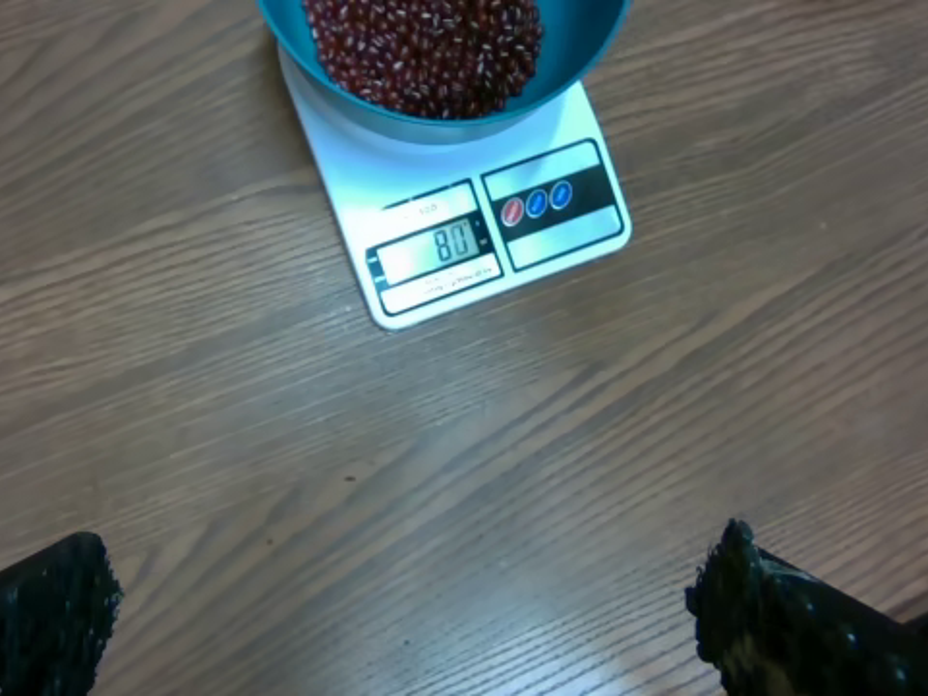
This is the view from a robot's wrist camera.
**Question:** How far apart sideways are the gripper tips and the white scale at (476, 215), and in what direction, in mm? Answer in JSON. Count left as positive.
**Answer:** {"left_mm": -31}

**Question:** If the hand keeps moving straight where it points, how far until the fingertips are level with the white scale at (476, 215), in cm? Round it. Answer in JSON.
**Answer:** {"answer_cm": 26}

